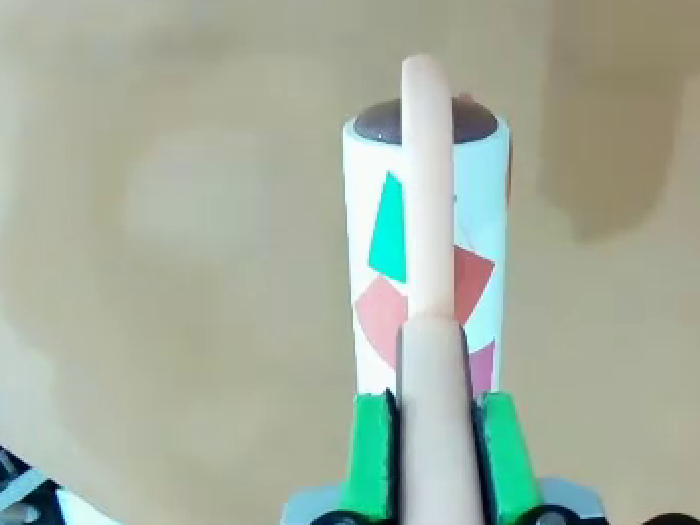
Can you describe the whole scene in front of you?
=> Your green gripper fingers are at the bottom of the view, closed around a long, pale, smooth object. Just beyond it is a white cylindrical item decorated with green, pinkish-red and purple shapes, with a dark top. The background is a plain tan surface with soft shadows and reflections, and some dark and light items show in the lower left corner.
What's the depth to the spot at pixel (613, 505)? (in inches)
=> 13.7 in from the camera.
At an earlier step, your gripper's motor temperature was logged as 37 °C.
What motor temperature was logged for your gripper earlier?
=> 37 °C
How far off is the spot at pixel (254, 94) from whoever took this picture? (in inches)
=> Close to 15.8 in.
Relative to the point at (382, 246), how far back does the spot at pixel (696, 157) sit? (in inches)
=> Around 3.3 in deeper.
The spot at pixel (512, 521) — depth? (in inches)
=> The depth is 4.4 in.
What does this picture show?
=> A gripper with green fingers holds a long, pale, rounded object in front of a white cylinder with colourful patches and a dark top, above a tan surface.
